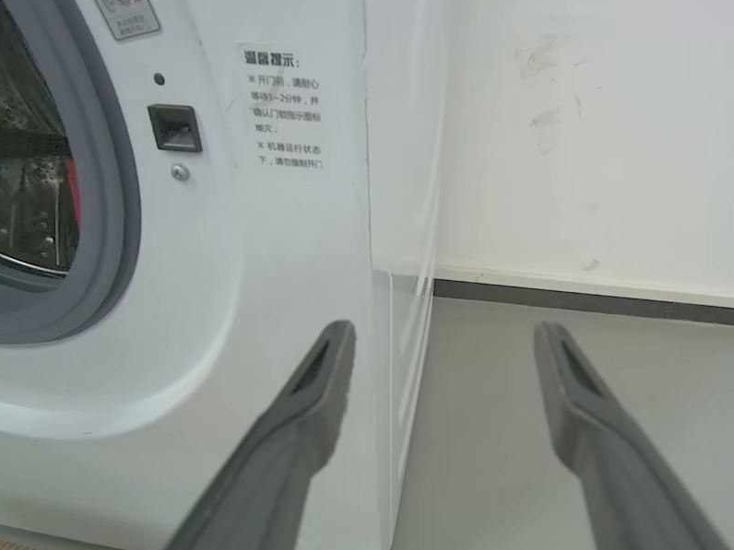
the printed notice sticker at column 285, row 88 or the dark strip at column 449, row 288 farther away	the dark strip
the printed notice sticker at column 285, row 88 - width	3.5 centimetres
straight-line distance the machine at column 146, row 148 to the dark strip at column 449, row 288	73.2 centimetres
